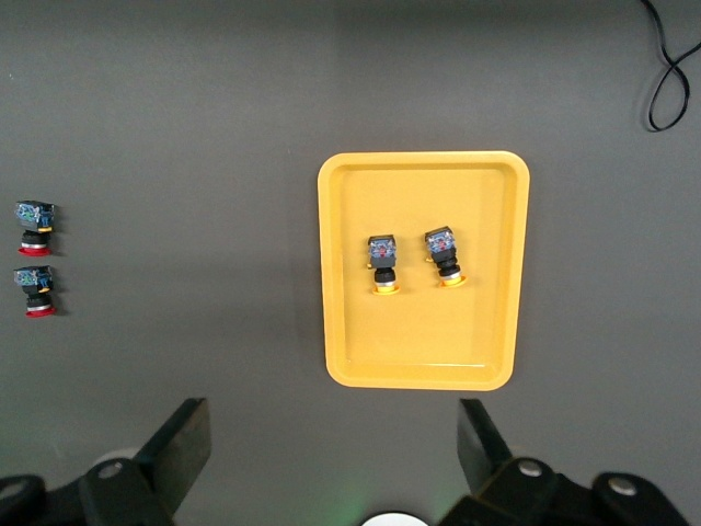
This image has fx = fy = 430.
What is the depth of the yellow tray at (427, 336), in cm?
61.2
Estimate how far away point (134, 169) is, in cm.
60.2
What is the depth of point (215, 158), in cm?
58.7
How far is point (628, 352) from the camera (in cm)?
60.4
